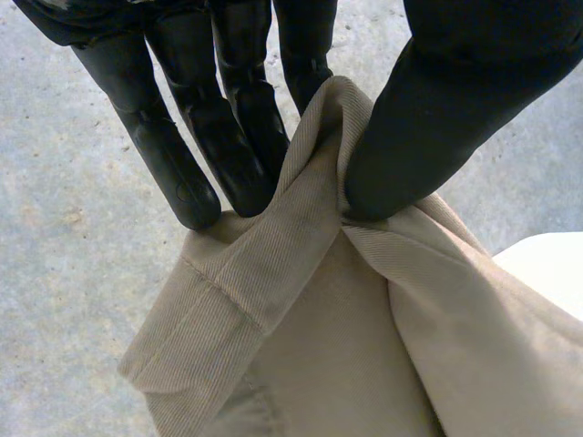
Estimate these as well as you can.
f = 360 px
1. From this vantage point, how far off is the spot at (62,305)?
55.6 cm, roughly.
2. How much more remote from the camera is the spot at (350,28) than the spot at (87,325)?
It's 18.8 cm farther away.
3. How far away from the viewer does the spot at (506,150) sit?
Looks like 86.6 cm.
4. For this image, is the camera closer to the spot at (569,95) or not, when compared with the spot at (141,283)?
no
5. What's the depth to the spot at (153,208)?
It's 60.7 cm away.
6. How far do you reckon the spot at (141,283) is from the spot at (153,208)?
Approximately 12.8 cm.
